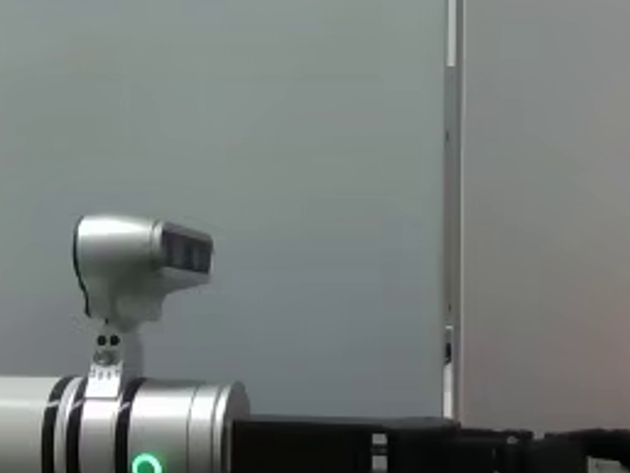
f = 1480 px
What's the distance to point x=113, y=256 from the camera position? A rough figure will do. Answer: Looks like 650 millimetres.
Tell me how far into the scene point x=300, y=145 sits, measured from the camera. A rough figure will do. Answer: Looks like 794 millimetres.
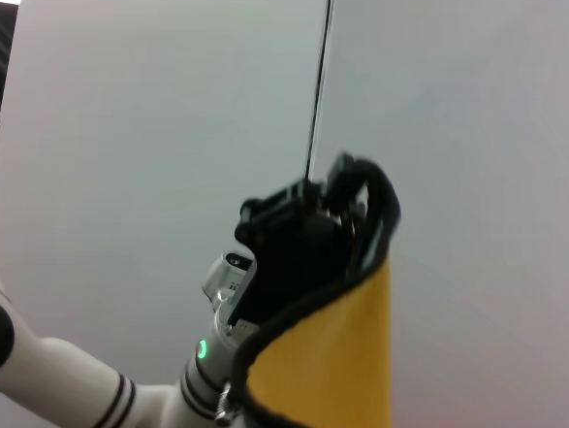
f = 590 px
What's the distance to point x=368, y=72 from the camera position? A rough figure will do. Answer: Looks like 734 millimetres.
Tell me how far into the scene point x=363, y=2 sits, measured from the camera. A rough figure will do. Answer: Looks like 747 millimetres.
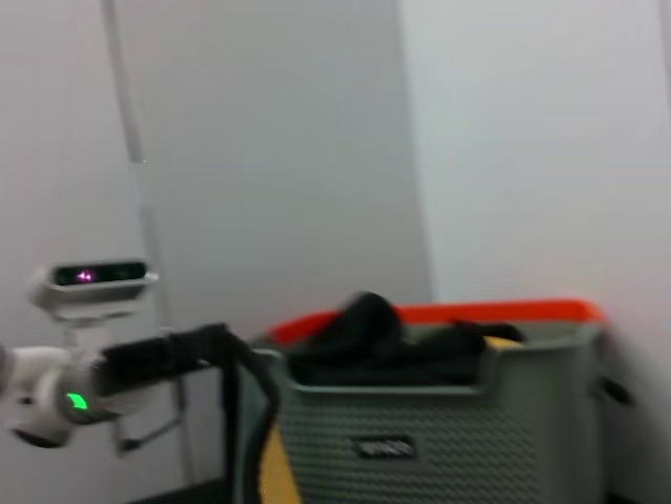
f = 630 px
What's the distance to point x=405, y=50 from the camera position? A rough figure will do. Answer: Looks like 928 millimetres.
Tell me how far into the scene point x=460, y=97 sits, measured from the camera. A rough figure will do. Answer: Looks like 859 millimetres.
